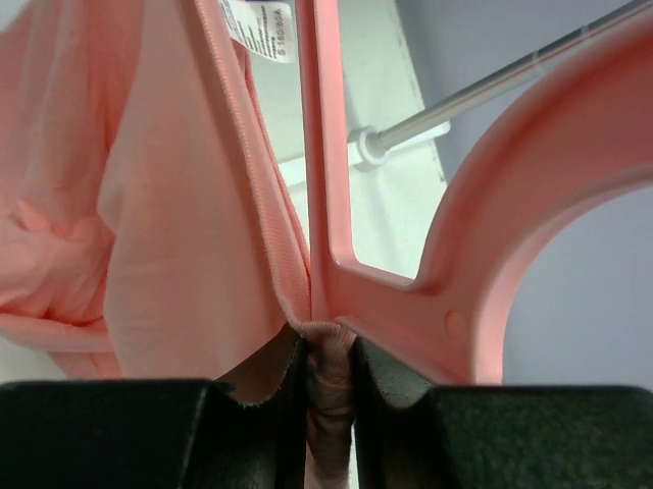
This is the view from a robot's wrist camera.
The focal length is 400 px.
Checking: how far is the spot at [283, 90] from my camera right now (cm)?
49.6 cm
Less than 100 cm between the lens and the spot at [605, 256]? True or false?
True
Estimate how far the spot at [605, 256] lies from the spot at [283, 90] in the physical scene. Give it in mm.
507 mm
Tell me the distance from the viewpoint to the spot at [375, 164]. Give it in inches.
21.6 in
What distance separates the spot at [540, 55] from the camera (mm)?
357 mm
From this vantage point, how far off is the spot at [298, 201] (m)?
0.494 m
